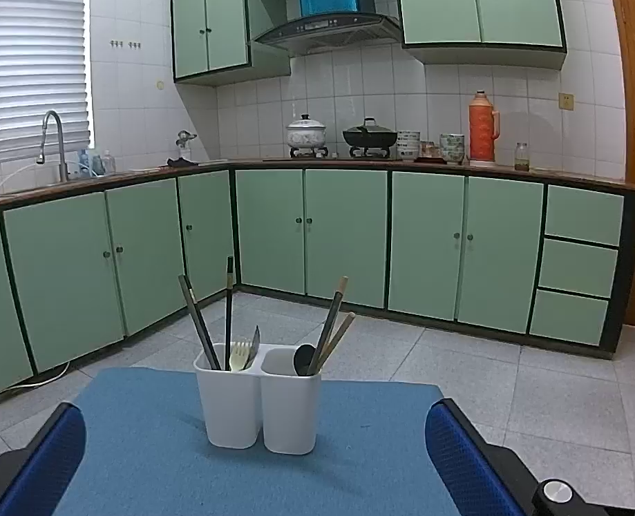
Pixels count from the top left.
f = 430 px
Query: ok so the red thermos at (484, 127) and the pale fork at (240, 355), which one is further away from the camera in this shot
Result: That's the red thermos.
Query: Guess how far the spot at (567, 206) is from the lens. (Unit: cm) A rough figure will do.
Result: The spot at (567, 206) sits about 160 cm away.
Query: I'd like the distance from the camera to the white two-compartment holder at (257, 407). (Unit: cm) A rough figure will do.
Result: 49 cm from the camera.
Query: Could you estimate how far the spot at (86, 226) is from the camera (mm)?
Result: 1582 mm or so.
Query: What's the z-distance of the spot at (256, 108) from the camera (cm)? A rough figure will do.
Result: I'd say 287 cm.
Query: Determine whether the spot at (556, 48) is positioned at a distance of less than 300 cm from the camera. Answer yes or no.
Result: yes
